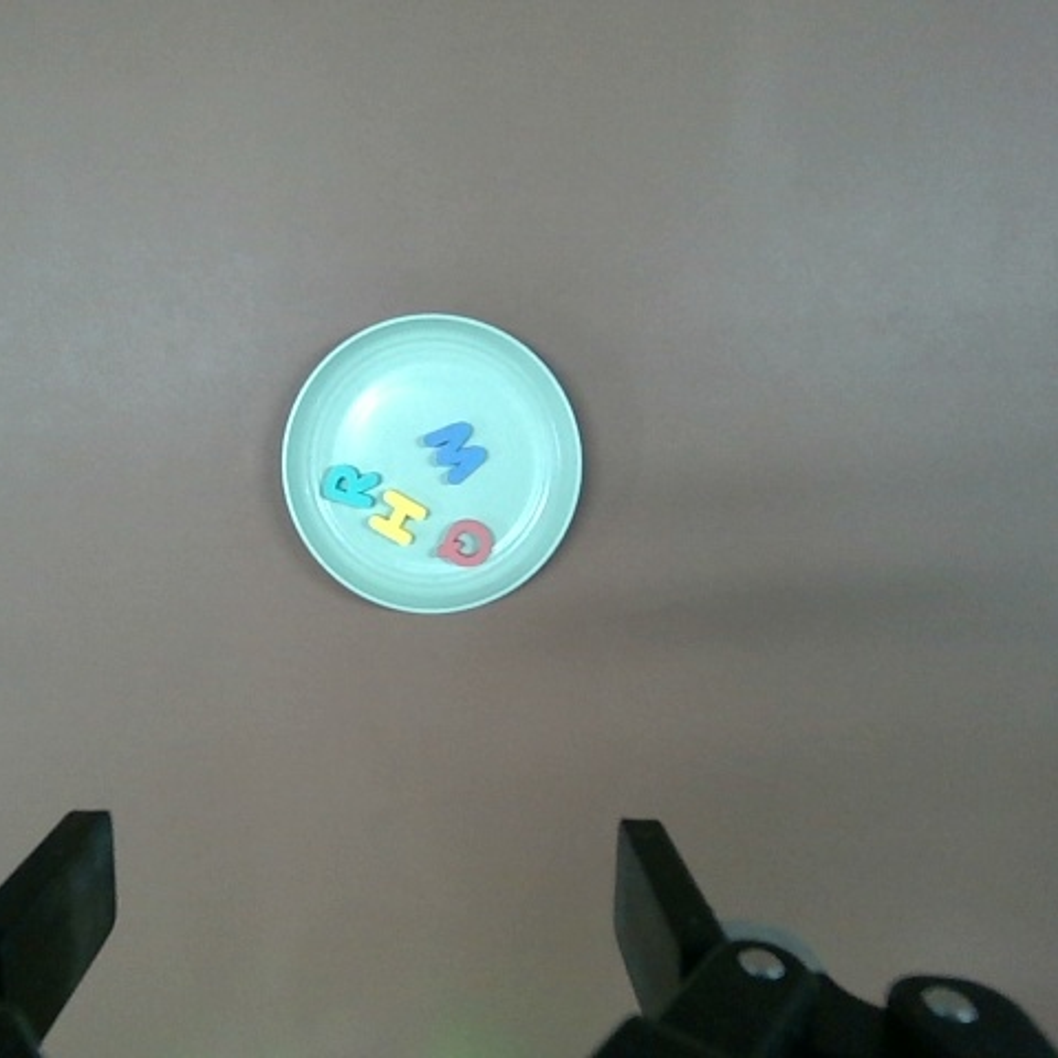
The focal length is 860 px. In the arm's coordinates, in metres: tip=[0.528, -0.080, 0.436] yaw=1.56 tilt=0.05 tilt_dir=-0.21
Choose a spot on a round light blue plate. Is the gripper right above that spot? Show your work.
Round light blue plate: pixel (430, 446)
Where the gripper would land: (412, 544)
Error right in the image ≈ 0.013 m
Error up in the image ≈ 0.067 m
Image right, in the arm's axes = (cos(yaw), sin(yaw)) = (cos(1.56), sin(1.56)) = (0.011, 1.000)
Image up, in the arm's axes = (-sin(yaw), cos(yaw)) = (-1.000, 0.011)
Move = error right * image right + error up * image up = 0.013 * (0.011, 1.000) + 0.067 * (-1.000, 0.011) = (-0.067, 0.014) m
New position = tip + move = (0.528, -0.080) + (-0.067, 0.014) = (0.461, -0.066) m
Distance to move = sqrt((-0.067)^2 + 0.014^2) = 0.068 m
Lined up (within 0.02 m)? 0.068 >= 0.02, so no
